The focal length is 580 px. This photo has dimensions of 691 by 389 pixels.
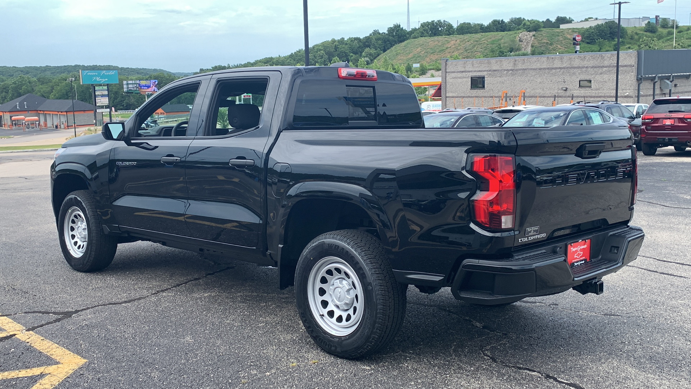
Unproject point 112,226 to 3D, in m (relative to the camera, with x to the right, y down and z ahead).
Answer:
(-2.25, 0.31, 5.66)

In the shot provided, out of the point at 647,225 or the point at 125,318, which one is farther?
the point at 647,225

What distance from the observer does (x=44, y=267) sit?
6.26 metres

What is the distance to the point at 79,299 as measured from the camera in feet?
16.8

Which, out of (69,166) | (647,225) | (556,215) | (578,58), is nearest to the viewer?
(556,215)

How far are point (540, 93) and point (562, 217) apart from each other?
61111 millimetres

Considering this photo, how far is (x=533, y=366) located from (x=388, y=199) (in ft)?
4.59

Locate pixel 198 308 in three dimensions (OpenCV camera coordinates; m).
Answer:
(-1.22, 0.94, 4.85)

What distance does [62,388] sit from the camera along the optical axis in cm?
342

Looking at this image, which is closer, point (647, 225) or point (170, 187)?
point (170, 187)

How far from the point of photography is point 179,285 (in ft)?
18.3

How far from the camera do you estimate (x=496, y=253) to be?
10.7 ft

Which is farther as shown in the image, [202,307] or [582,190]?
[202,307]

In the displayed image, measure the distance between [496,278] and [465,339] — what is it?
3.55ft

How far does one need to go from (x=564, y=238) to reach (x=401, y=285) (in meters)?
1.06

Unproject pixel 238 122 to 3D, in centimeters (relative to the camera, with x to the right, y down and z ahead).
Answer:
(-87, -59, 473)

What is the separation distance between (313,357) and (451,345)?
0.96m

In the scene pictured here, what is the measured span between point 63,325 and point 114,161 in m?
1.67

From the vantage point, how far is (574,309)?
4.77 meters

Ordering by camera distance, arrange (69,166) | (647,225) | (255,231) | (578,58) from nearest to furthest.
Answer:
1. (255,231)
2. (69,166)
3. (647,225)
4. (578,58)

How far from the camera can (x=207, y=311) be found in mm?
4758

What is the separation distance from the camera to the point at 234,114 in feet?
15.7

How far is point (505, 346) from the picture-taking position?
4012 mm
